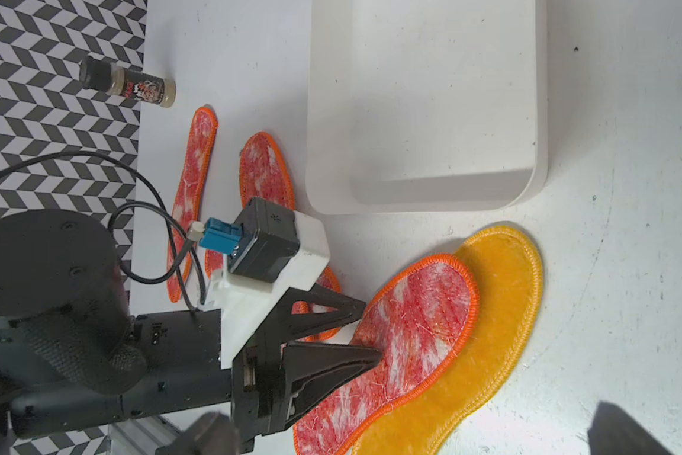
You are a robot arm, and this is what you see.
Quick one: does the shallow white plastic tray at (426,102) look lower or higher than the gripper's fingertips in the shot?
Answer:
Higher.
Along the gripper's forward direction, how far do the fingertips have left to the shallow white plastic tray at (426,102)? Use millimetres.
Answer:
Around 222 millimetres.
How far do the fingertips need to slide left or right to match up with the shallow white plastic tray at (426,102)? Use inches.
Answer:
Right: 1.2 inches.
